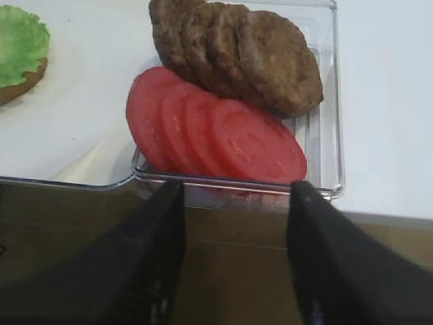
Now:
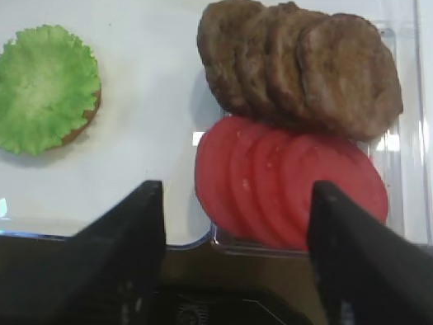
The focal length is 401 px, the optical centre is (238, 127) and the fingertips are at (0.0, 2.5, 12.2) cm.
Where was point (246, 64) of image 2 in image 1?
[190, 30]
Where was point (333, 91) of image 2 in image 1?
[264, 59]
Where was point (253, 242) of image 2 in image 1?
[177, 171]
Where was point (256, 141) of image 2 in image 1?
[190, 93]
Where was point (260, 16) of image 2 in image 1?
[207, 4]
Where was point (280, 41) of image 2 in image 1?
[222, 16]
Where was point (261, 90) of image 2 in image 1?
[201, 52]
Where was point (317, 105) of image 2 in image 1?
[249, 66]
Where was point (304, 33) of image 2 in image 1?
[243, 13]
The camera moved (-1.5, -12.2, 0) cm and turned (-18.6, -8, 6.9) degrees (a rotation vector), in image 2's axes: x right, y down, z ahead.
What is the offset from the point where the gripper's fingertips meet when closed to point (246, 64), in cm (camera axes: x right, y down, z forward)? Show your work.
In image 1: (190, 30)
Lens distortion: small
Without the rotation = (190, 30) rotated by (18.6, 8, -6.9) degrees = (222, -119)
Shift in y = -119 - 64 = -183 px
Pixels from centre = -119 - 127 = -246 px
Depth = (focal length · move down - pixels from centre · move ahead) / shift = (401 · (-12.2) - (-246) · 0) / (-183) = (-4892.2 - 0) / (-183) = -4892.2 / (-183) = 26.7 cm
Right of the camera = (x - centre x) · depth / focal length = (246 - 238) · 26.7 / 401 = 0.5 cm
Down from the camera = (y - centre y) · depth / focal length = (64 - 127) · 26.7 / 401 = -4.2 cm
From the fingertips = (right, down, depth) - fingertips = (0.5, -4.2, 26.7) - (0.0, 2.5, 12.2) = (0.5, -6.7, 14.5) cm
Would closing now pinch that exact spot? no
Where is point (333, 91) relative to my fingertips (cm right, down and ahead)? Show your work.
In image 1: (264, 59)
Lens distortion: small
Without the rotation = (264, 59) rotated by (18.6, 8, -6.9) degrees = (310, -98)
Shift in y = -98 - 91 = -189 px
Pixels from centre = -98 - 127 = -225 px
Depth = (focal length · move down - pixels from centre · move ahead) / shift = (401 · (-12.2) - (-225) · 0) / (-189) = (-4892.2 - 0) / (-189) = -4892.2 / (-189) = 25.9 cm
Right of the camera = (x - centre x) · depth / focal length = (333 - 238) · 25.9 / 401 = 6.1 cm
Down from the camera = (y - centre y) · depth / focal length = (91 - 127) · 25.9 / 401 = -2.3 cm
From the fingertips = (right, down, depth) - fingertips = (6.1, -2.3, 25.9) - (0.0, 2.5, 12.2) = (6.1, -4.8, 13.7) cm
Would closing now pinch that exact spot? no
